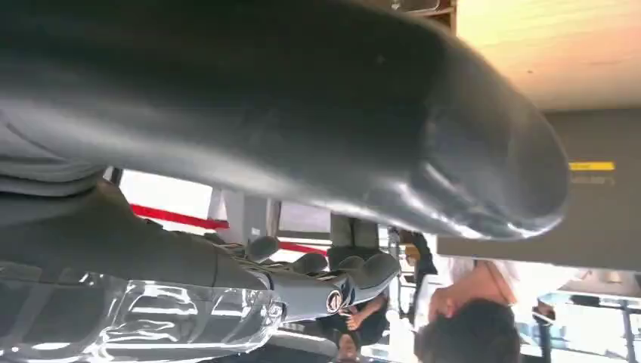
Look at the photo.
Q: How far back from the lens is the surface at (625, 240)?
A: 14.5 inches
Q: I need to know which is nearer the camera, the surface at (539, 247) or the surface at (607, 25).
A: the surface at (607, 25)
Q: Which of the surface at (612, 42) and the surface at (591, 95) is the camera farther from?
A: the surface at (591, 95)
Q: Estimate how far from the lens the surface at (481, 44) is.
A: 14.7 inches
Q: camera to the surface at (472, 248) distance pls
A: 16.3 inches
Q: In the actual world, the surface at (481, 44) is how far from the surface at (472, 248)?
A: 9.7 inches
Q: Any idea how far the surface at (607, 25) is from the surface at (625, 240)?
A: 9.3 inches
